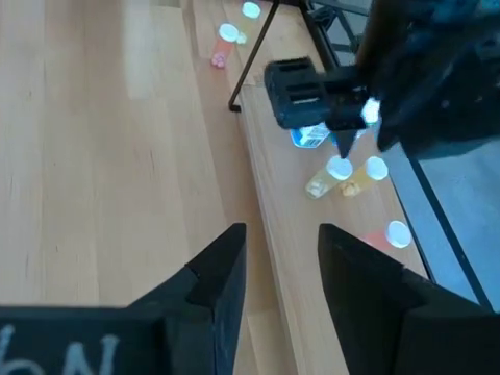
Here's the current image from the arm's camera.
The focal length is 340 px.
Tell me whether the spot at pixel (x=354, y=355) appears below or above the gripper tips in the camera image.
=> below
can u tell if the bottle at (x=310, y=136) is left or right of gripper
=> right
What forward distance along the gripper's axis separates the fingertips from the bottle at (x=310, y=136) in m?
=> 0.304 metres
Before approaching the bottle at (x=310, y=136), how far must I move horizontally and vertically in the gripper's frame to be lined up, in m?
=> 0.065 metres right / 0.032 metres down
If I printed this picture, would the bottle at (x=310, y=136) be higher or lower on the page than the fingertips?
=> higher
